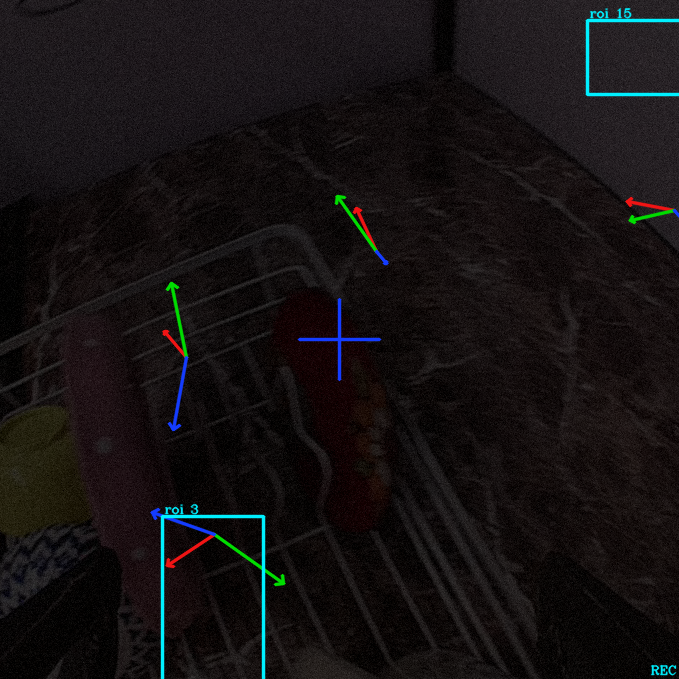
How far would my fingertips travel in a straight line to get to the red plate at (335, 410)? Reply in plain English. The gap from the gripper tips to the red plate at (335, 410) is around 20.4cm.
